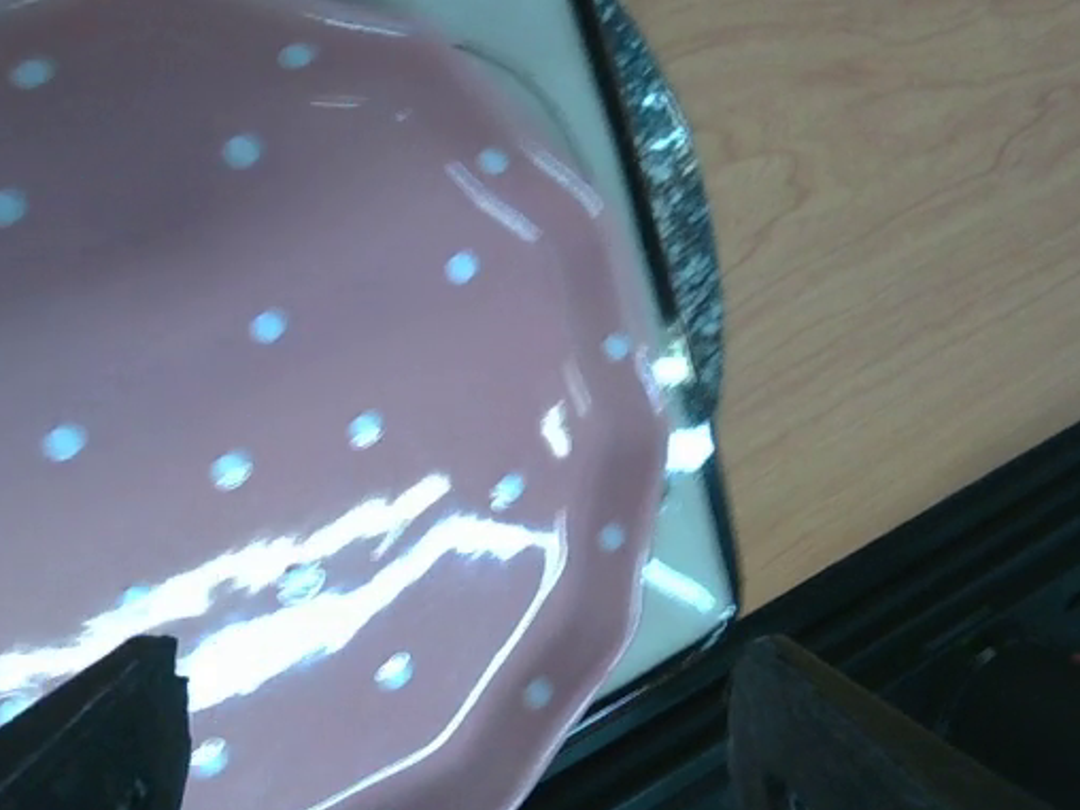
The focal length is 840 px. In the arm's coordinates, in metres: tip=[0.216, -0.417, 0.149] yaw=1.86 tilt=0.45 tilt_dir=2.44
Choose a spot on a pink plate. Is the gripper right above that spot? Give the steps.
Pink plate: pixel (203, 324)
Spot straight below the gripper: (289, 457)
Gap right in the image ≈ -0.017 m
Gap up in the image ≈ 0.031 m
Image right, in the arm's axes = (cos(yaw), sin(yaw)) = (cos(1.86), sin(1.86)) = (-0.285, 0.958)
Image up, in the arm's axes = (-sin(yaw), cos(yaw)) = (-0.958, -0.285)
Move = gap right × image right + gap up × image up = -0.017 × (-0.285, 0.958) + 0.031 × (-0.958, -0.285) = (-0.025, -0.025) m
New position = tip + move = (0.216, -0.417) + (-0.025, -0.025) = (0.191, -0.442) m
Length of the move = √((-0.025)² + (-0.025)²) = 0.035 m
Lined up (within 0.02 m)? 0.035 ≥ 0.02, so no
